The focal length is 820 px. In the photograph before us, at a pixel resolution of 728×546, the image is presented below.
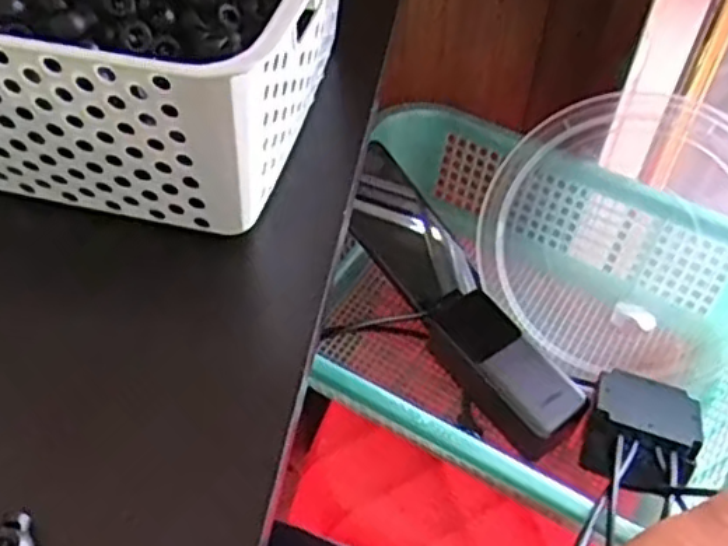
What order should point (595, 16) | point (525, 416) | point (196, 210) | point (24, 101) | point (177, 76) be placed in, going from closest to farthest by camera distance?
1. point (177, 76)
2. point (24, 101)
3. point (196, 210)
4. point (525, 416)
5. point (595, 16)

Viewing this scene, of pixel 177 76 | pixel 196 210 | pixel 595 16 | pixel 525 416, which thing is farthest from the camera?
pixel 595 16

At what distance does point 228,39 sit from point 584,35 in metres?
0.404

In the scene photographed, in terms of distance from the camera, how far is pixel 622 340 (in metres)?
0.689

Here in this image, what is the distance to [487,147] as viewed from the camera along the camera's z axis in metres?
0.741

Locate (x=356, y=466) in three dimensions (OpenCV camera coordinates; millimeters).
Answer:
(-6, 150, 632)

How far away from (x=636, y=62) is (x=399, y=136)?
0.687ft

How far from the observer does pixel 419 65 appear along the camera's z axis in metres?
0.770

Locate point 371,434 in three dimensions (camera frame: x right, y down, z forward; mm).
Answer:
(6, 126, 638)

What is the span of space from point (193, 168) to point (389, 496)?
356 millimetres

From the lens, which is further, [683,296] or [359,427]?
[683,296]

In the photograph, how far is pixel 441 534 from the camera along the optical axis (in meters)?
0.605

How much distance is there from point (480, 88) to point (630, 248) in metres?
0.204

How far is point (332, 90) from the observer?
0.476m

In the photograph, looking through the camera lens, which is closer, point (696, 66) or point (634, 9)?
point (634, 9)

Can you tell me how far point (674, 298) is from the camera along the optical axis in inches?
28.28

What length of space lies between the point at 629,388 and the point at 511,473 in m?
0.143

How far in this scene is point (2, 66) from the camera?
326 millimetres

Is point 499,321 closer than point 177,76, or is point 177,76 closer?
point 177,76

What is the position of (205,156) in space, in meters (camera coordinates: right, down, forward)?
(-0.067, -0.050, 0.347)

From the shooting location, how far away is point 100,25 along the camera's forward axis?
1.218ft

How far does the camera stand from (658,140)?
687 mm

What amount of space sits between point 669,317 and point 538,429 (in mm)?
199
